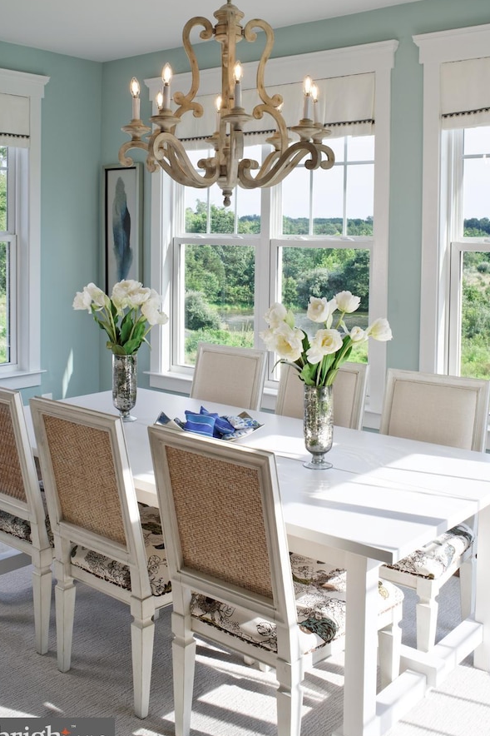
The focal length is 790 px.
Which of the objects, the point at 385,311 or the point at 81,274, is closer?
the point at 385,311

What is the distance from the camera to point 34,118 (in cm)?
505

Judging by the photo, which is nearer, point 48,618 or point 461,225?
point 48,618

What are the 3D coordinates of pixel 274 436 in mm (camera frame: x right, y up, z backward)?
(118, -271, -3129)

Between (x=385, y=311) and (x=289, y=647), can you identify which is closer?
(x=289, y=647)

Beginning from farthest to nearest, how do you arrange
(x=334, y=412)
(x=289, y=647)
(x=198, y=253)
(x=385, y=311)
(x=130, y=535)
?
1. (x=198, y=253)
2. (x=385, y=311)
3. (x=334, y=412)
4. (x=130, y=535)
5. (x=289, y=647)

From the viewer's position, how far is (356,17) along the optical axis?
4.17 meters

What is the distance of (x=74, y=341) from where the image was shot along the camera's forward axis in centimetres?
554

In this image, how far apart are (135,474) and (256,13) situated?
109 inches

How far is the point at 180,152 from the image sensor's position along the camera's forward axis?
2.62m

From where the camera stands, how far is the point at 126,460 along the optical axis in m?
2.41

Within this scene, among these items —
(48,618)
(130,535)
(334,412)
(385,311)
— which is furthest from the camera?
(385,311)

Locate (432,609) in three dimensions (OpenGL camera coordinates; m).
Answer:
(0.63, -0.81, -2.66)

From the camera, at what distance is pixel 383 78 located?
13.4ft

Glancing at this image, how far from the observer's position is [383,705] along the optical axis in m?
2.30

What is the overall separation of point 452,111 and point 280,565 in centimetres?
270

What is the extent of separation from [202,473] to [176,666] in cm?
65

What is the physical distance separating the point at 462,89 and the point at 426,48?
0.97 feet

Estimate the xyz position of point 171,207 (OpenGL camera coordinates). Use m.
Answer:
(-0.49, 1.07, -5.28)

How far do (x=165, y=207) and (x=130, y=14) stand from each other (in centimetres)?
130

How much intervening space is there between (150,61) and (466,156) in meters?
2.28

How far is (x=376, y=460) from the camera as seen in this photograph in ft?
9.23

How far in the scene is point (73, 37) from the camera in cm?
478
